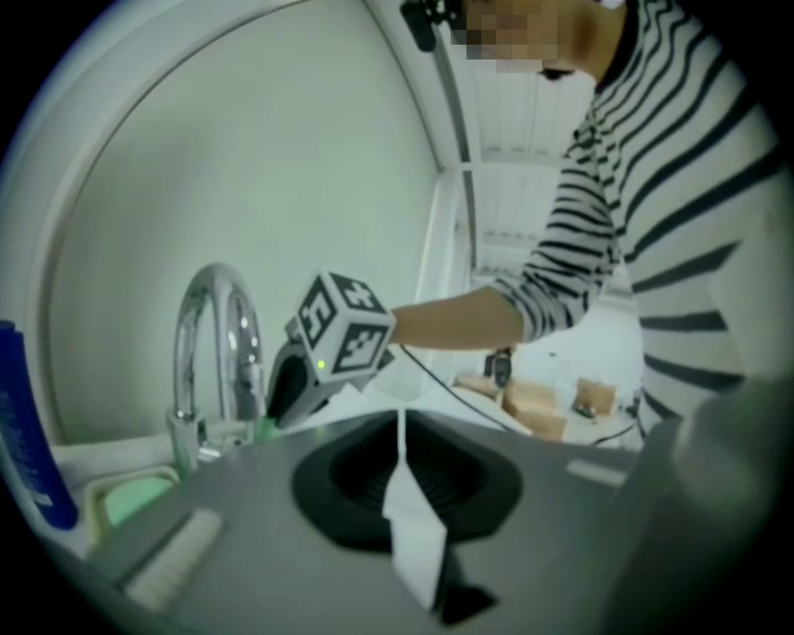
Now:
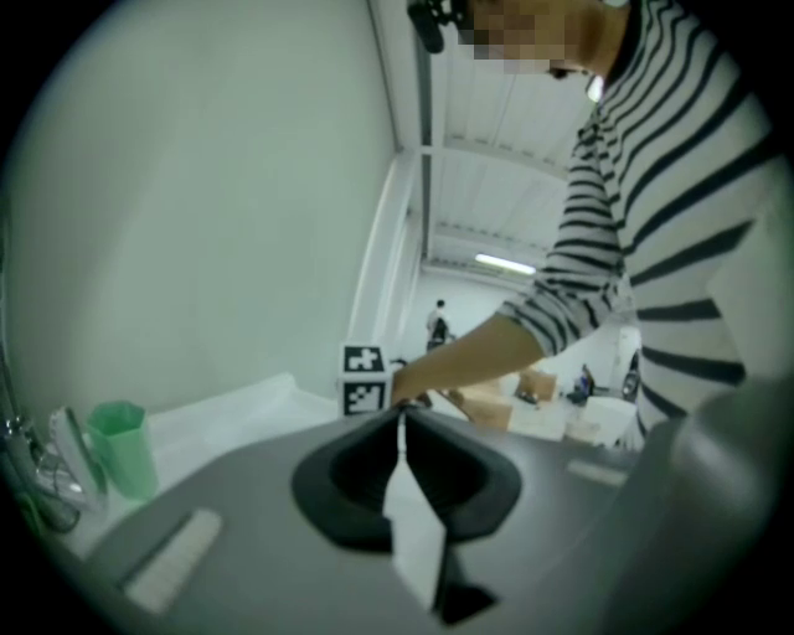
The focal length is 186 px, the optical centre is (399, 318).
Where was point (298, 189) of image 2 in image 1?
[365, 226]
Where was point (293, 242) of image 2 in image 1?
[364, 271]
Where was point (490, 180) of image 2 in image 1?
[532, 186]
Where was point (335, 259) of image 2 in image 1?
[396, 281]
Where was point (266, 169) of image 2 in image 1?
[340, 214]
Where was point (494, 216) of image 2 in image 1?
[540, 221]
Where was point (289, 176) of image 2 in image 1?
[358, 217]
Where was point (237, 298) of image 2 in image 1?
hidden
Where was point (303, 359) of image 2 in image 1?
hidden
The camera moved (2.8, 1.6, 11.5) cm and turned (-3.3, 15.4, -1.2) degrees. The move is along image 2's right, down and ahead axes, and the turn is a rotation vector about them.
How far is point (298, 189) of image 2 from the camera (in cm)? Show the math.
In image 1: (365, 226)
Lens distortion: too large to triangulate
Estimated depth ≈ 49.8 cm
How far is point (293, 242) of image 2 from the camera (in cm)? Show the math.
In image 1: (364, 271)
Lens distortion: too large to triangulate
Estimated depth ≈ 55.9 cm
